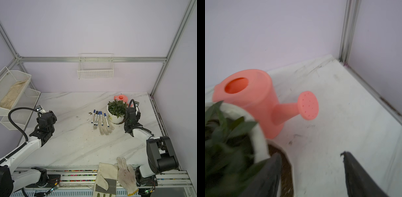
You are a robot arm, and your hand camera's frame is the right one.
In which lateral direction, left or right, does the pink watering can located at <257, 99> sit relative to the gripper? left
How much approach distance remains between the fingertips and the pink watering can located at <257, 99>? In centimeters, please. 9.0 cm
